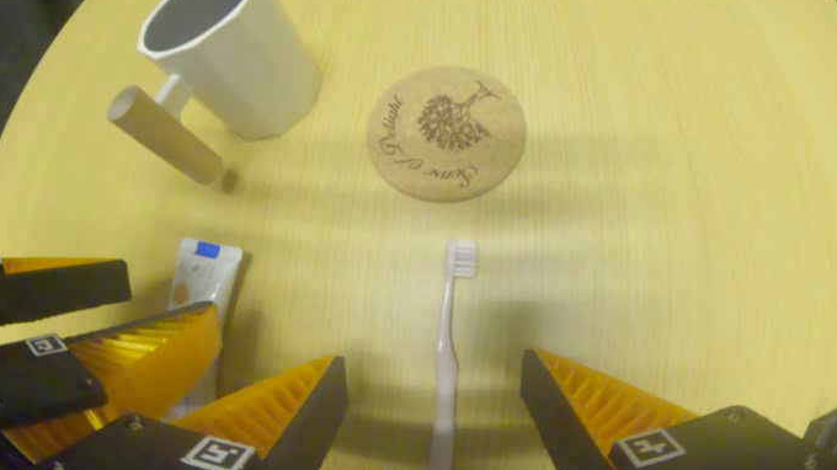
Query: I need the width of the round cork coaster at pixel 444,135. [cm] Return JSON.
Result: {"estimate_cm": 9.1}
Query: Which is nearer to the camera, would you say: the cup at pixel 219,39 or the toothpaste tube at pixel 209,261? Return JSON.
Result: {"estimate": "cup"}
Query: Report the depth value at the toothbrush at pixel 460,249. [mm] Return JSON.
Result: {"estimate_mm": 196}
